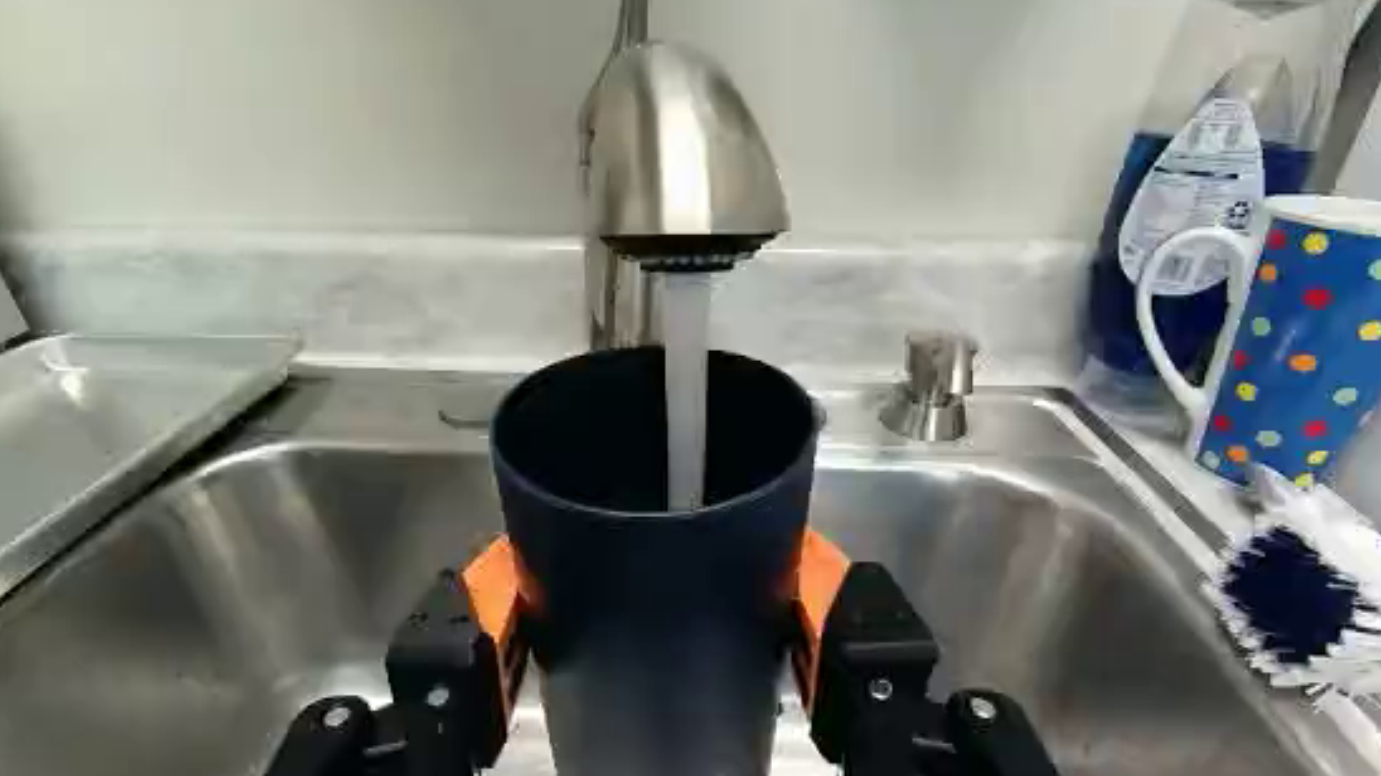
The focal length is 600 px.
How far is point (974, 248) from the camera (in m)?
0.403
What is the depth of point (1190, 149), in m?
0.318
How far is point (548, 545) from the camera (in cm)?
10.4
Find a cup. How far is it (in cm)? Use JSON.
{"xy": [1331, 285], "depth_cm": 25.6}
